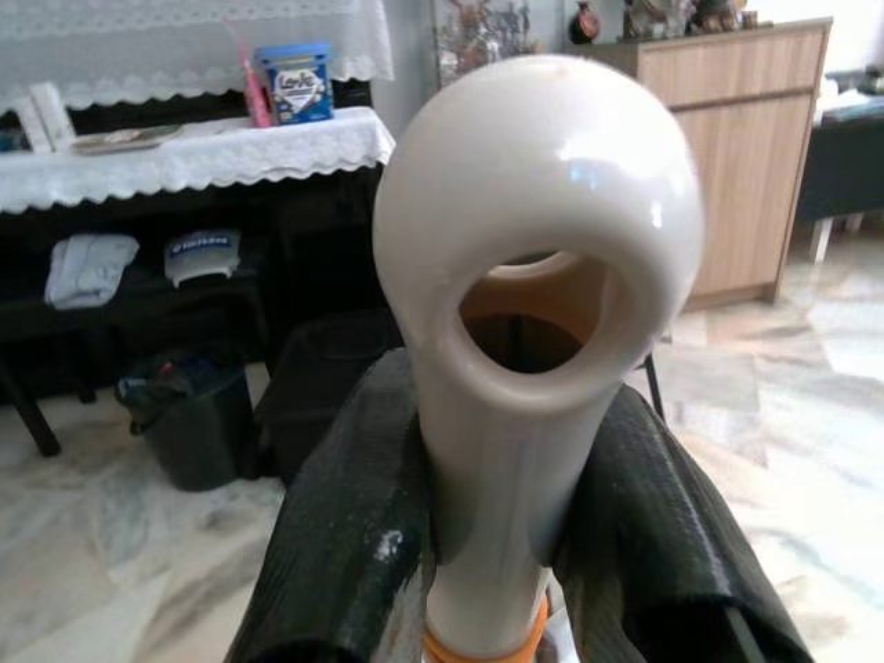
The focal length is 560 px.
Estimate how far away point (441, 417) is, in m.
0.061
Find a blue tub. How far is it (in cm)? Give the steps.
Location: (294, 84)
Edges: (268, 86), (331, 81)
Size in pixels = √((331 - 268)² + (86 - 81)²) = 63 px
Real size ≈ 13.9 cm
Depth = focal length × real size / size in pixels = 560 × 13.9 / 63 = 123.6 cm
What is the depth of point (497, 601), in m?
0.086
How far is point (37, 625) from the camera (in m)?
0.989
